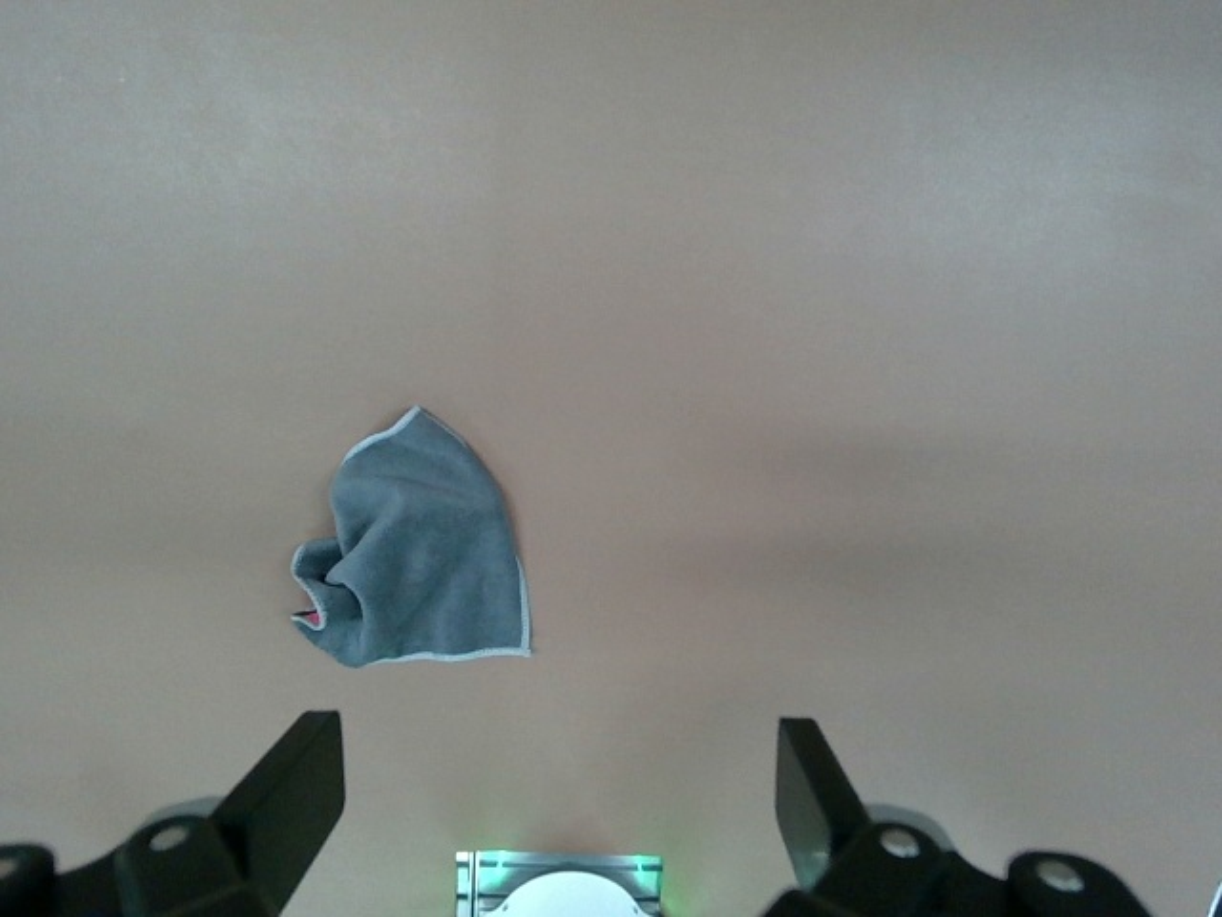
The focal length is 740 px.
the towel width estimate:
16.6 centimeters
